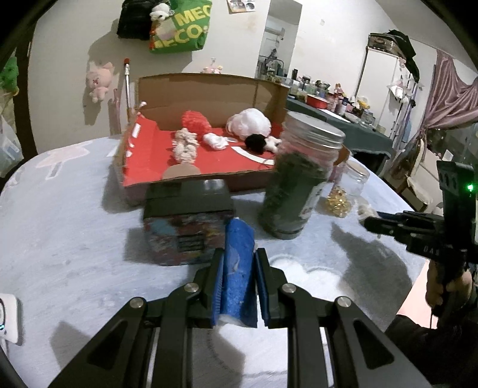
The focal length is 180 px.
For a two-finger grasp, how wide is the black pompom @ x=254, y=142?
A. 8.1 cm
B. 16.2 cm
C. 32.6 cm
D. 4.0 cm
D
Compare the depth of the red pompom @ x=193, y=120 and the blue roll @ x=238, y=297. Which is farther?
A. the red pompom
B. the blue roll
A
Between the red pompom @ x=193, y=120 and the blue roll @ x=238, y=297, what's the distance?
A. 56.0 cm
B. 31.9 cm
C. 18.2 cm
B
